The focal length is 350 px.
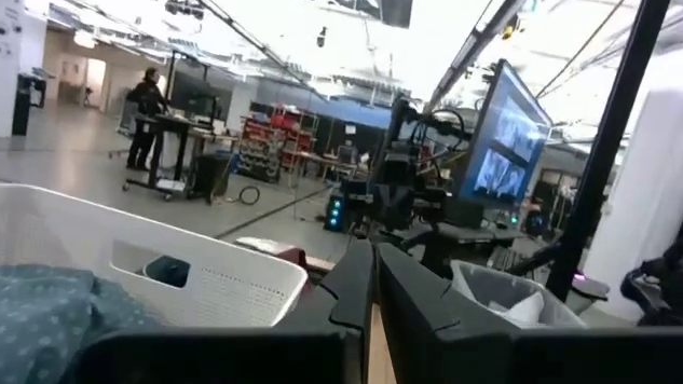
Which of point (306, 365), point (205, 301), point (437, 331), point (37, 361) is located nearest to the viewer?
point (306, 365)

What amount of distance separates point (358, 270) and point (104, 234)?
0.313 meters

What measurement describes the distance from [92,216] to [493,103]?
98.4 centimetres

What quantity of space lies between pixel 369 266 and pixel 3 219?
0.375 m

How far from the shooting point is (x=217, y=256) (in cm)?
30.0

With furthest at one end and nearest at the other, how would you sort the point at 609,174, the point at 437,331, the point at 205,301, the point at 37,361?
the point at 609,174 > the point at 205,301 > the point at 37,361 > the point at 437,331

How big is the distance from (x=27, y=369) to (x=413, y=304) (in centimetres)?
16.9

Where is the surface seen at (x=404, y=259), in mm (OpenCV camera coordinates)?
(16, 18, 91)

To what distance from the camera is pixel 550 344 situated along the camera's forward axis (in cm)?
3.5

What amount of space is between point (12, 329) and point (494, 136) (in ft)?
3.695

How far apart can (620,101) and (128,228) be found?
0.798 metres

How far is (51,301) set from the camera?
0.164m

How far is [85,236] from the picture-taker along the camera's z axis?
0.311 m

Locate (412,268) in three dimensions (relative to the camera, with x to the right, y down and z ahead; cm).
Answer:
(1.7, 1.9, 8.5)

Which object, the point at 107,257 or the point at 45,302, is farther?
the point at 107,257

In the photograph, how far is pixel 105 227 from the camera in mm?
310

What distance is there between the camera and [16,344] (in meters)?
0.143

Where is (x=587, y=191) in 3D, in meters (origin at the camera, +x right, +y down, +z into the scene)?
(0.495, -0.001, 0.695)

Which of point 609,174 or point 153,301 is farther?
point 609,174

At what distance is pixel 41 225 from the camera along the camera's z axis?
0.313m

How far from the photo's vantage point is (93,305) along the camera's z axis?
7.15 inches

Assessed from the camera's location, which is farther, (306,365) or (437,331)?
(437,331)

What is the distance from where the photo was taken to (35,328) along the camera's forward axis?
151mm
